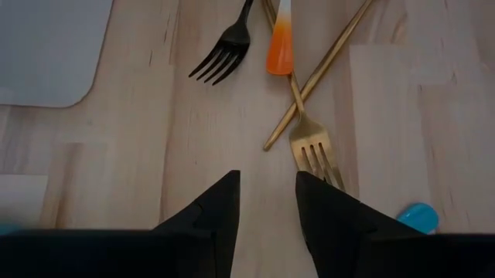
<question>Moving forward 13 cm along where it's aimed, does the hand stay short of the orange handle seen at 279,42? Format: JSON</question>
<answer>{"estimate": false}</answer>
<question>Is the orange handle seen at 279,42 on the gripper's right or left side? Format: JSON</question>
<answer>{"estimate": "right"}</answer>
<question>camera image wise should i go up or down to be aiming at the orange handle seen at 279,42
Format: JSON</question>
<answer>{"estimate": "up"}</answer>
